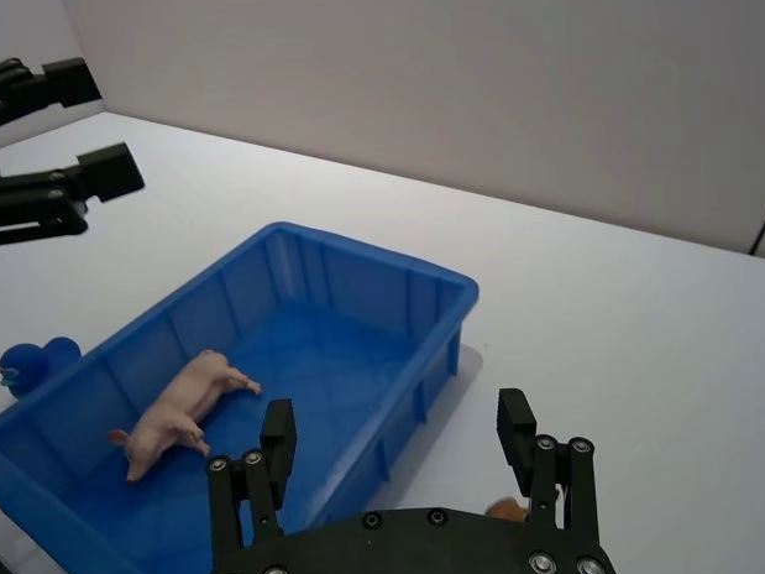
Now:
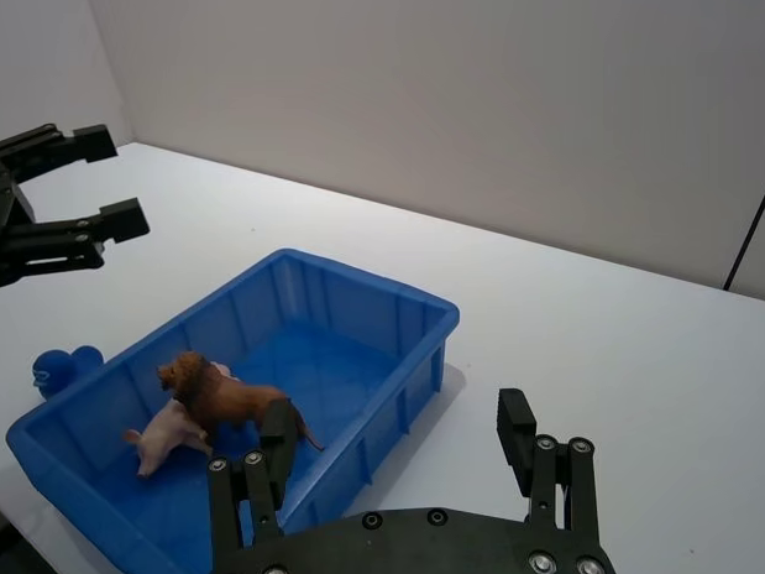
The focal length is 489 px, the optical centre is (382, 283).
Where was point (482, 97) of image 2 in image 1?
[489, 50]
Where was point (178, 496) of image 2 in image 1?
[172, 503]
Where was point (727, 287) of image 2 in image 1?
[753, 251]
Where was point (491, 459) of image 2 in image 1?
hidden
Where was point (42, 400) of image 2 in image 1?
[13, 400]
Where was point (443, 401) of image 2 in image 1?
[459, 385]
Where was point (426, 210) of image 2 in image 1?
[427, 178]
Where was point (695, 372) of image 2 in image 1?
[729, 346]
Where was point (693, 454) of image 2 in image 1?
[737, 436]
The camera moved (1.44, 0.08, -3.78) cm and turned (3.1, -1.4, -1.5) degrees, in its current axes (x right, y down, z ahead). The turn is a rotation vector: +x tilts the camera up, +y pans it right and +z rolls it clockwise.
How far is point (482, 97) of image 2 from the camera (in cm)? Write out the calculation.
Match in image 1: (489, 50)
Lens distortion: small
Corrected for the turn = (489, 50) rotated by (-3.1, 1.4, 1.5) degrees = (505, 83)
Shift in x = 505 − 482 = 23 px
Pixels from centre = 505 − 382 = 123 px
Depth = (focal length × move right − pixels from centre × move ahead) ÷ shift = (489 × 1.44 − 123 × (-3.78)) ÷ 23 = (704.16 − (-464.94)) ÷ 23 = 1169.1 ÷ 23 = 50.8 cm
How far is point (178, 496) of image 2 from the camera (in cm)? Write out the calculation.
Match in image 1: (172, 503)
Lens distortion: small
Corrected for the turn = (172, 503) rotated by (-3.1, 1.4, 1.5) degrees = (175, 528)
Shift in y = 528 − 496 = 32 px
Pixels from centre = 528 − 283 = 245 px
Depth = (focal length × move down − pixels from centre × move ahead) ÷ shift = (489 × 0.08 − 245 × (-3.78)) ÷ 32 = (39.12 − (-926.1)) ÷ 32 = 965.22 ÷ 32 = 30.2 cm
